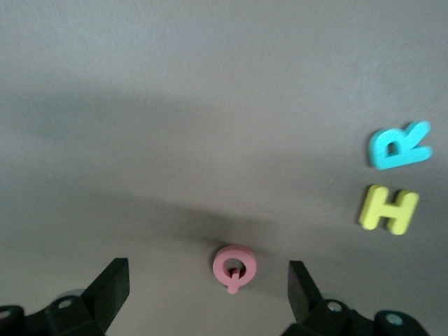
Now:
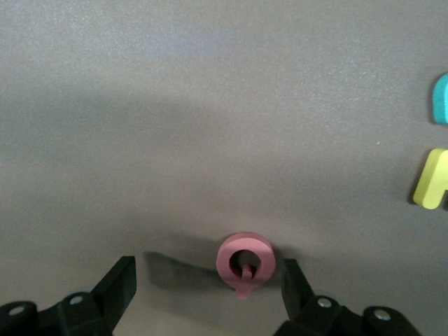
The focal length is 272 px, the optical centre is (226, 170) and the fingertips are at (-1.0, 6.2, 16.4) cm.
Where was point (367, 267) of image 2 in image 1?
[326, 271]
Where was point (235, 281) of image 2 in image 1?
[226, 280]
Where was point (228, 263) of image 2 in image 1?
[221, 267]
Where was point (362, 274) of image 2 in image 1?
[322, 275]
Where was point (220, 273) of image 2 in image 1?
[215, 274]
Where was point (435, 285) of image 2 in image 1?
[378, 285]
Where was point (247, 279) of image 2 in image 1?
[235, 279]
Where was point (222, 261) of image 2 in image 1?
[217, 265]
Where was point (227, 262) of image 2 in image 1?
[221, 266]
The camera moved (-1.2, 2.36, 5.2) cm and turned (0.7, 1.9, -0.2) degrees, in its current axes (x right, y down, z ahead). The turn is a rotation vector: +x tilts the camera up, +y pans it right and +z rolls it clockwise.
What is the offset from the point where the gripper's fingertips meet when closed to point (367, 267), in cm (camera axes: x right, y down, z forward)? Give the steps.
Same point in image 1: (326, 271)
Lens distortion: small
With the camera's turn undone = (326, 271) rotated by (-0.7, -1.9, 0.2) degrees = (316, 274)
Parallax in x = 316 - 367 = -51 px
Pixels from centre = 316 - 226 = 90 px
Depth = (focal length · move right - pixels from centre · move ahead) / parallax = (272 · (-1.2) - 90 · 5.2) / (-51) = (-326.4 - 468) / (-51) = -794.4 / (-51) = 15.6 cm
Right of the camera = (x - centre x) · depth / focal length = (367 - 226) · 15.6 / 272 = 8.1 cm
Down from the camera = (y - centre y) · depth / focal length = (267 - 170) · 15.6 / 272 = 5.6 cm
From the fingertips = (right, down, depth) - fingertips = (8.1, 5.6, 15.6) - (-1.0, 6.2, 16.4) = (9.1, -0.6, -0.8) cm
Between the fingers? no
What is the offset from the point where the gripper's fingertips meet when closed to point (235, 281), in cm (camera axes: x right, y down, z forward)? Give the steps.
Same point in image 1: (226, 280)
Lens distortion: small
With the camera's turn undone = (226, 280) rotated by (-0.7, -1.9, 0.2) degrees = (217, 284)
Parallax in x = 217 - 235 = -18 px
Pixels from centre = 217 - 226 = -9 px
Depth = (focal length · move right - pixels from centre · move ahead) / parallax = (272 · (-1.2) - (-9) · 5.2) / (-18) = (-326.4 - (-46.8)) / (-18) = -279.6 / (-18) = 15.5 cm
Right of the camera = (x - centre x) · depth / focal length = (235 - 226) · 15.5 / 272 = 0.5 cm
Down from the camera = (y - centre y) · depth / focal length = (281 - 170) · 15.5 / 272 = 6.3 cm
From the fingertips = (right, down, depth) - fingertips = (0.5, 6.3, 15.5) - (-1.0, 6.2, 16.4) = (1.5, 0.1, -0.9) cm
Between the fingers? yes
